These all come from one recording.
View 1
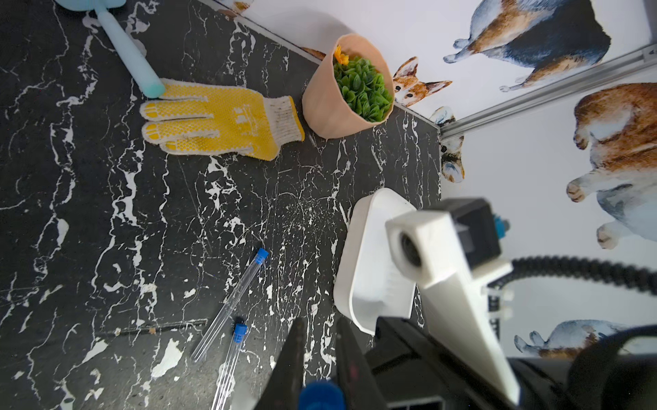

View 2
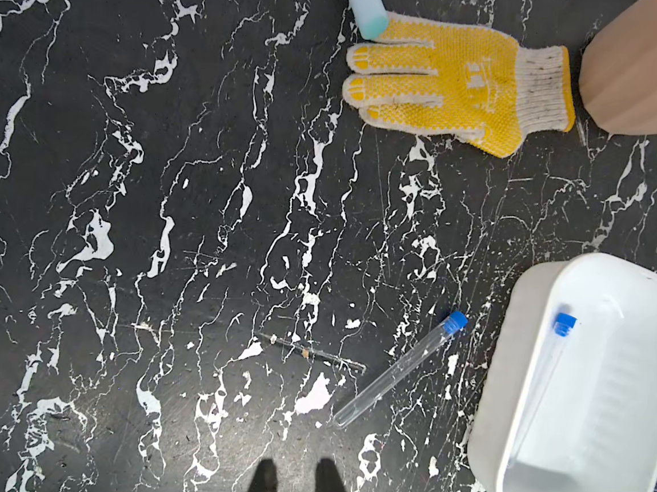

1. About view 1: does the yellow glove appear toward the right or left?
left
